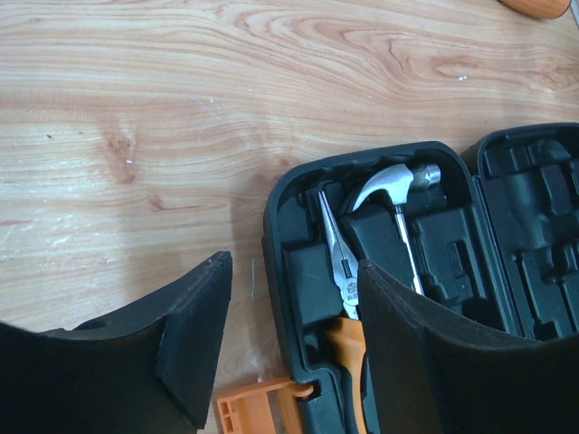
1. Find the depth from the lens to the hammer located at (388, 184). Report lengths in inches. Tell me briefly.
Around 8.4 inches.
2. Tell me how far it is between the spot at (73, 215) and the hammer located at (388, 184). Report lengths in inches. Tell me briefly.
The distance is about 6.8 inches.
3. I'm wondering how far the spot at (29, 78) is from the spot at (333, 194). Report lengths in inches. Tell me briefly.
They're about 6.7 inches apart.
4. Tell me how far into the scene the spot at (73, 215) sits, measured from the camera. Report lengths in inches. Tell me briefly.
6.8 inches, roughly.
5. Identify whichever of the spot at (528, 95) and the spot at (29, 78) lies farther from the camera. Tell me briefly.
That would be the spot at (528, 95).
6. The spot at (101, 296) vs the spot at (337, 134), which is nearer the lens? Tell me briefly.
Pretty sure it's the spot at (101, 296).
